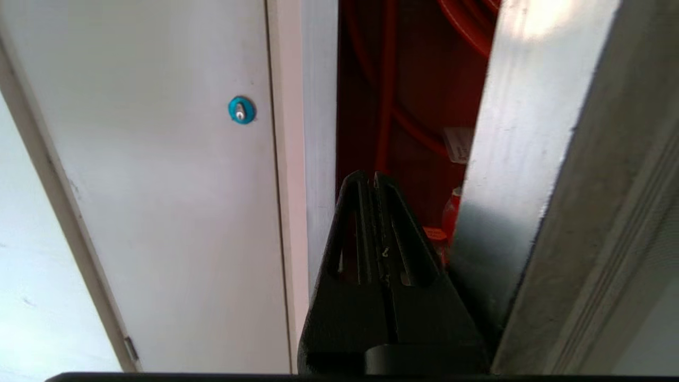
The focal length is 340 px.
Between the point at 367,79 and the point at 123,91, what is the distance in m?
0.500

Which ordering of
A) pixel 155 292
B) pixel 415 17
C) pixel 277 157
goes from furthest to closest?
pixel 155 292 → pixel 277 157 → pixel 415 17

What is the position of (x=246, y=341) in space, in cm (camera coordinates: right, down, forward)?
(-26.3, 40.6, 94.1)

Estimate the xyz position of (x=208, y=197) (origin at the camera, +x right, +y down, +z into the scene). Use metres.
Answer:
(-0.290, 0.012, 0.746)

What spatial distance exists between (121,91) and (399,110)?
0.546 metres

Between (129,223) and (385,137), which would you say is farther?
(129,223)

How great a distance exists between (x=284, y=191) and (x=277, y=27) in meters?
0.301

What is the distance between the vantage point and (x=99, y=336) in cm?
100.4

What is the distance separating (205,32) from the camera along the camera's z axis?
58.9cm

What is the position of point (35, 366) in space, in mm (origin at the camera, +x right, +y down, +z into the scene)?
(-1019, 576, 1142)

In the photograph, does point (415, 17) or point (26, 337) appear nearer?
point (415, 17)

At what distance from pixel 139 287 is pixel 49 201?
0.296 metres

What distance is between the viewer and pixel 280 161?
26.47 inches

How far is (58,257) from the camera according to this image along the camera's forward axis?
0.878m

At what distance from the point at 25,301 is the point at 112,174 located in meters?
0.571

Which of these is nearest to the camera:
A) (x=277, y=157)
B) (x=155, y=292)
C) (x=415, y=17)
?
(x=415, y=17)

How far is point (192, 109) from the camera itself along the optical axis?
0.659 meters

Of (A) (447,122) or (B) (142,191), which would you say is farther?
(B) (142,191)

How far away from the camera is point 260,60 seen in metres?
0.591

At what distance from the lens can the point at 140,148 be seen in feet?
2.369

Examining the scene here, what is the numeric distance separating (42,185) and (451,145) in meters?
0.881

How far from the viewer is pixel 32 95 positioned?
709 mm

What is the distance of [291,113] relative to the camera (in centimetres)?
60.0
